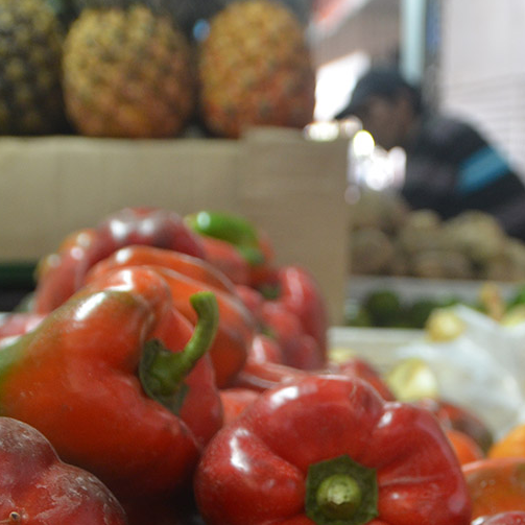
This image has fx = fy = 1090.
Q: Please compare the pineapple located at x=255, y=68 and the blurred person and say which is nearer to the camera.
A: pineapple
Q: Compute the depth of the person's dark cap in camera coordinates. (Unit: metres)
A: 2.92
